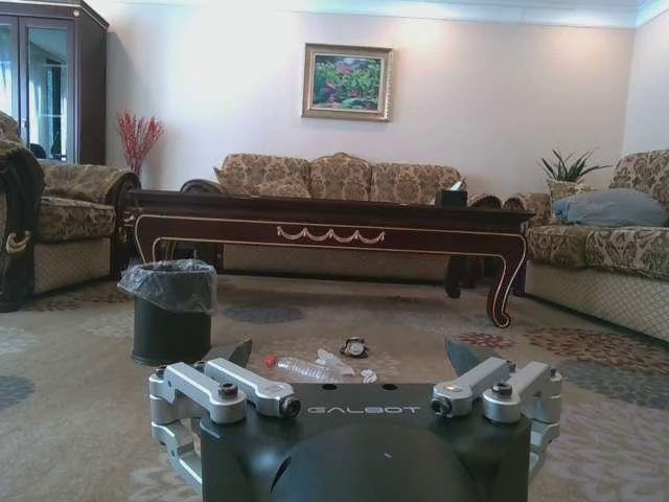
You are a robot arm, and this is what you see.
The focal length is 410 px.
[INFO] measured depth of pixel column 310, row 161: 375.4 cm.
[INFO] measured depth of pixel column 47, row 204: 173.2 cm.
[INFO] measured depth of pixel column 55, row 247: 183.5 cm.
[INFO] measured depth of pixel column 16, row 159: 151.6 cm.
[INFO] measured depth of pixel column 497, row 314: 176.4 cm.
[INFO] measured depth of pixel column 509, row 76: 368.2 cm.
